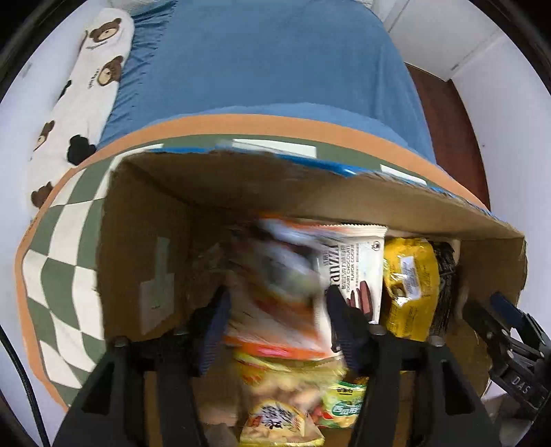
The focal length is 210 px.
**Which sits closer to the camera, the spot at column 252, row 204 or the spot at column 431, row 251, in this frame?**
The spot at column 252, row 204

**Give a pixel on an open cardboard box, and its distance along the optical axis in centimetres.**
column 310, row 193, 9.4 centimeters

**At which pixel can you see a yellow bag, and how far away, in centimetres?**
column 410, row 282, 14.8 centimeters

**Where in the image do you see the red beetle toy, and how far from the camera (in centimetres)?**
Not in the image

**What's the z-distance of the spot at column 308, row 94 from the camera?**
51.4 centimeters

